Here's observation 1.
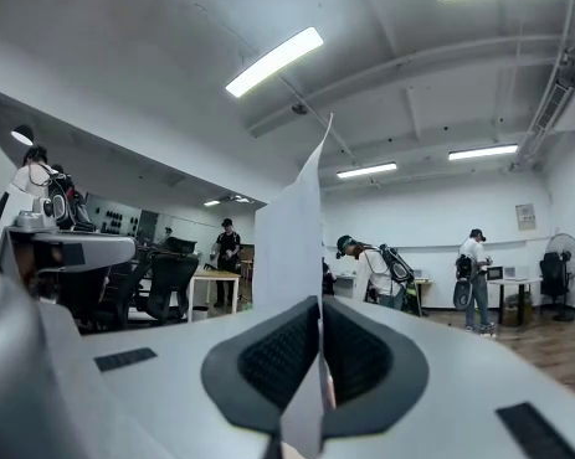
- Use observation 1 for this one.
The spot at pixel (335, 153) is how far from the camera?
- 3.84 meters
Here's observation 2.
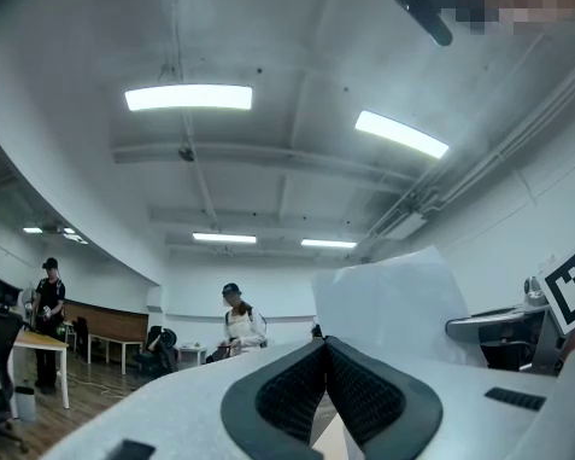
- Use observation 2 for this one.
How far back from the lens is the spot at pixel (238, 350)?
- 1.52 meters
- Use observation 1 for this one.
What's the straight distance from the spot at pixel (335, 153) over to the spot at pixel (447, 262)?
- 3.51 meters
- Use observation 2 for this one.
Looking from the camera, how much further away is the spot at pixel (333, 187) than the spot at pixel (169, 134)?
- 0.87 meters
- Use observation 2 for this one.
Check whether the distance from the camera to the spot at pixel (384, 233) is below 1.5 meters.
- No
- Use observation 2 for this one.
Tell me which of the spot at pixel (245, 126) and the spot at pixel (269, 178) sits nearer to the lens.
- The spot at pixel (245, 126)
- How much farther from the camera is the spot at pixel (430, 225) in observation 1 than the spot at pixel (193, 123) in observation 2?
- 1.12 meters
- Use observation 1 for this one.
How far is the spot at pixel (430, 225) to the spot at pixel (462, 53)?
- 3.38 meters
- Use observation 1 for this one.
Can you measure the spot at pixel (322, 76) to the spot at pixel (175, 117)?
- 2.28 meters
